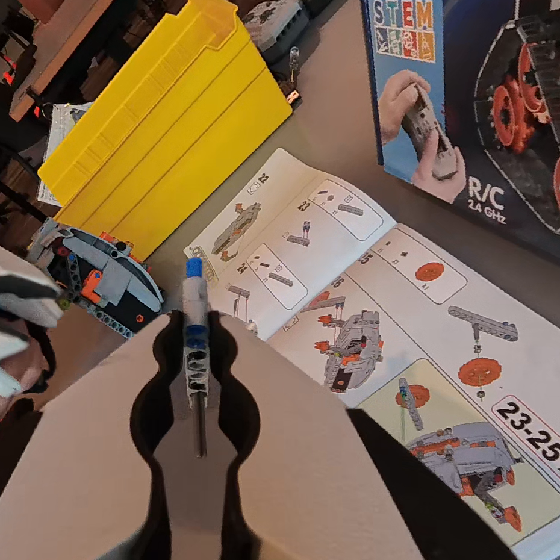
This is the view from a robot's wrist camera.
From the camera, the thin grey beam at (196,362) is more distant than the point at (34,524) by 81 millimeters.
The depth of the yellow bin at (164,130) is 446 millimeters.
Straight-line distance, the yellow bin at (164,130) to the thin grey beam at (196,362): 349 millimeters.
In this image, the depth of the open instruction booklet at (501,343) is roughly 233 millimeters.
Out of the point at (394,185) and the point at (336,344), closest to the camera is the point at (336,344).
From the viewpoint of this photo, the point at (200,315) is 136 millimeters away.
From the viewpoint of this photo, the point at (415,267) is 280 millimeters away.
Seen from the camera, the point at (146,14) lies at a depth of 4185 millimeters.
